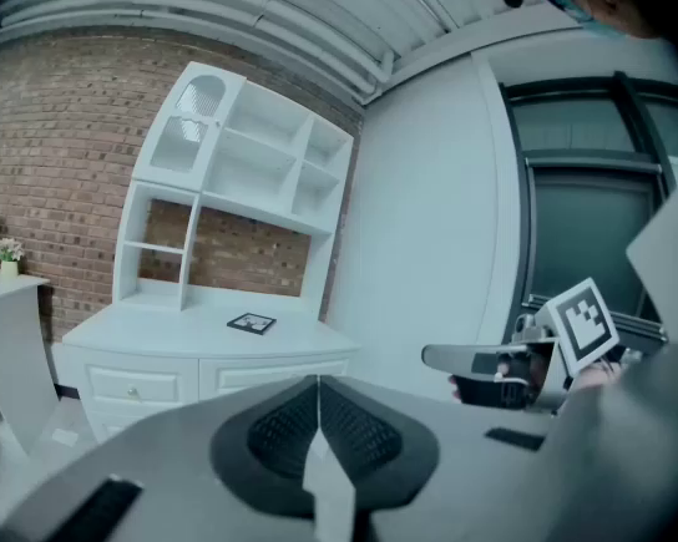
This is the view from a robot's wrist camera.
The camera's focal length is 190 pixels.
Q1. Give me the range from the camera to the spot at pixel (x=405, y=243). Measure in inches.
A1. Approx. 43.2 inches.

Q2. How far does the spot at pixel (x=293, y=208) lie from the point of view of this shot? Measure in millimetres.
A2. Approx. 1137 millimetres.

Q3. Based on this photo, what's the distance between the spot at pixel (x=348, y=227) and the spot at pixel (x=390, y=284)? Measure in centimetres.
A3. Approx. 60.8 centimetres.

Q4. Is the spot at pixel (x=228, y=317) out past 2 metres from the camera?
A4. No.

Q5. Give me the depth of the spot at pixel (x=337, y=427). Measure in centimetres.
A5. Approx. 8.3 centimetres.

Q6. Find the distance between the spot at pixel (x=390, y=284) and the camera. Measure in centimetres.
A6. Approx. 112.5 centimetres.

